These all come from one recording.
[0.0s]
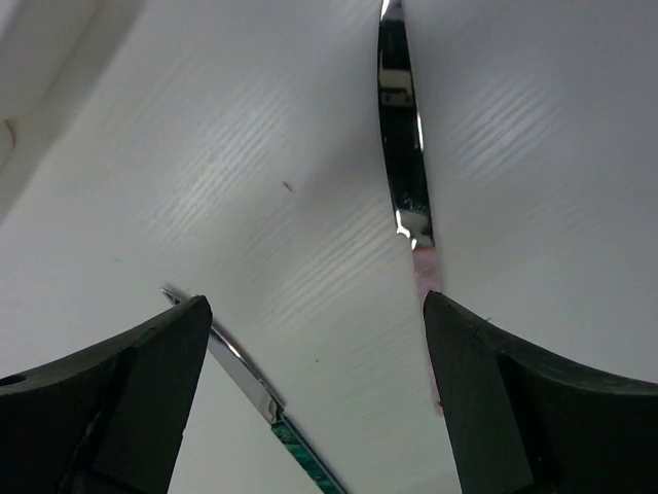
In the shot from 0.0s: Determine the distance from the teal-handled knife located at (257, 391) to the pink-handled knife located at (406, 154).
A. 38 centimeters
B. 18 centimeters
B. 18 centimeters
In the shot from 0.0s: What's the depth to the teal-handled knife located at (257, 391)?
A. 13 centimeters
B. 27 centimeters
B. 27 centimeters
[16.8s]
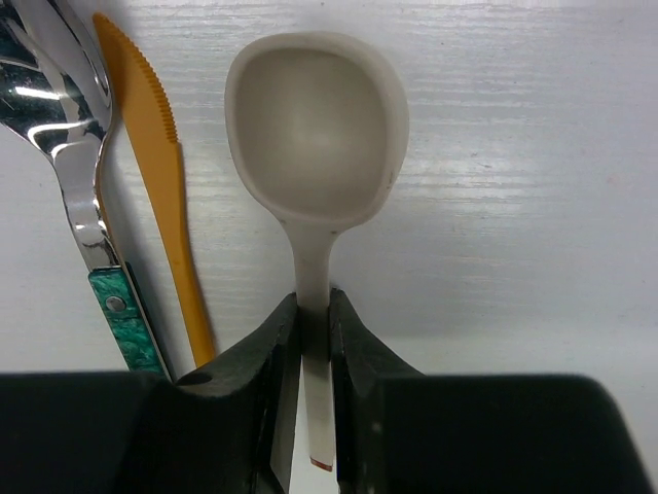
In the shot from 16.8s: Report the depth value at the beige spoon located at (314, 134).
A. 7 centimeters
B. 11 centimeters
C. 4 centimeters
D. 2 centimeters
B. 11 centimeters
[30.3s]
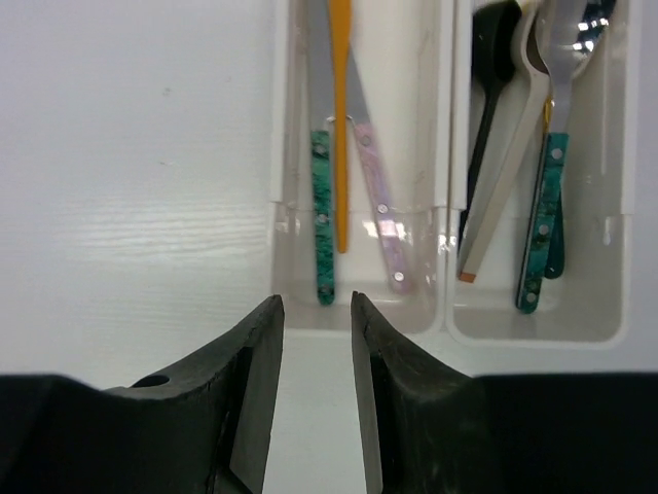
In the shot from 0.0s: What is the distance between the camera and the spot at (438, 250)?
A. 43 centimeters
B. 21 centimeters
B. 21 centimeters
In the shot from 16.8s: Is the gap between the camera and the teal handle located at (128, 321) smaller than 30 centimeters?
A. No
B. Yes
B. Yes
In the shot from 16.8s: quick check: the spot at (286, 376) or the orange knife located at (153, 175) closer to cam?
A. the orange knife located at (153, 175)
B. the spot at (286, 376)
B. the spot at (286, 376)
